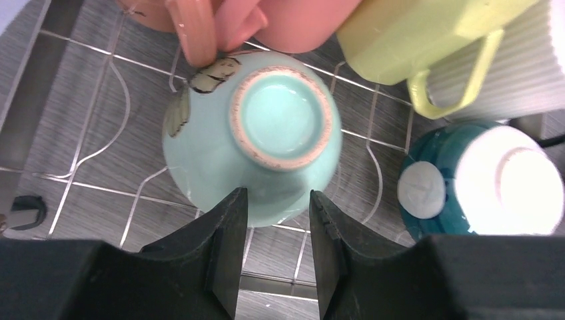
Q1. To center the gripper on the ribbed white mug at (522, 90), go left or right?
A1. right

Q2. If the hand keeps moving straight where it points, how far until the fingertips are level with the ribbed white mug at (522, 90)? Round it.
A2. 7 cm

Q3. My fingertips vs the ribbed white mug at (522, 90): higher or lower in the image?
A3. lower

